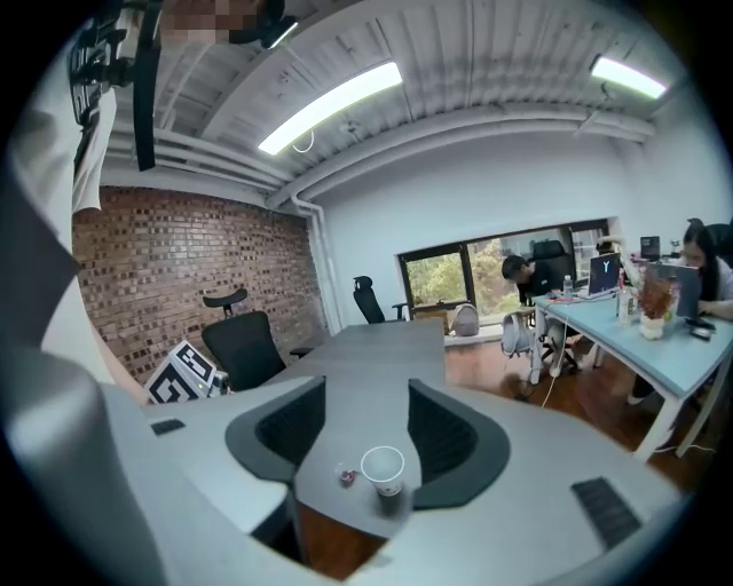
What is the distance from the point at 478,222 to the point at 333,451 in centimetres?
245.0

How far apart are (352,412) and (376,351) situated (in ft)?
1.37

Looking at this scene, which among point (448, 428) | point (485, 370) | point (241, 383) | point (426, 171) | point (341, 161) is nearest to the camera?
point (448, 428)

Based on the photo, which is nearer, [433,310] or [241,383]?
[241,383]

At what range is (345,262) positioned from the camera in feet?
8.29

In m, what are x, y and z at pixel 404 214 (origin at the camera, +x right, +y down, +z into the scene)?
(0.500, -1.025, 2.114)

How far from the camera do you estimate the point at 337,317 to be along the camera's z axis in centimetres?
247.3

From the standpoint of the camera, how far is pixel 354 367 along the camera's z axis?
0.76 m

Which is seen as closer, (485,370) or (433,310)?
(485,370)

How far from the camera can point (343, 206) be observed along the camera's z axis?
2383 millimetres

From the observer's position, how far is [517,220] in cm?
165.5

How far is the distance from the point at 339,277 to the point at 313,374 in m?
1.96

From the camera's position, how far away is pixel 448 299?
2.29m

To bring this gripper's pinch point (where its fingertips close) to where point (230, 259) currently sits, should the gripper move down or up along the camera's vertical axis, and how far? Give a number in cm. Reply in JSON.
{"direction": "up", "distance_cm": 40.7}

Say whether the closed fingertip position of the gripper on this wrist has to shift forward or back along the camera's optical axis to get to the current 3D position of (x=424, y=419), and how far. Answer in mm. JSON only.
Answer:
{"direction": "back", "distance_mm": 30}

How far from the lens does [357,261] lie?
245.6 cm

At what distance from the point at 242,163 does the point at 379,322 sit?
230.5 centimetres

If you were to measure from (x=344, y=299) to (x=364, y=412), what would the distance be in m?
2.21

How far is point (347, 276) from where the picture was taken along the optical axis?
100.58 inches

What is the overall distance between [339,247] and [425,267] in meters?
1.28

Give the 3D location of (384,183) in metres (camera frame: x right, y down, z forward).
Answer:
(0.240, -1.491, 2.118)

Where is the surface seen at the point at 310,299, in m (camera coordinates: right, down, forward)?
(-0.845, 0.099, 2.542)

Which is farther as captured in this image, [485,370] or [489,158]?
[489,158]

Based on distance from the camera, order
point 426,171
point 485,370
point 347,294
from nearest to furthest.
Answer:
point 485,370 → point 426,171 → point 347,294

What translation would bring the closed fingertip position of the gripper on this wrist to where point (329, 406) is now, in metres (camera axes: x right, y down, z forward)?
(-0.121, 0.339, 0.416)

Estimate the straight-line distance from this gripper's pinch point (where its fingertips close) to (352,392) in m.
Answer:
0.58

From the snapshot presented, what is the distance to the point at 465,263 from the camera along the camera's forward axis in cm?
208.2
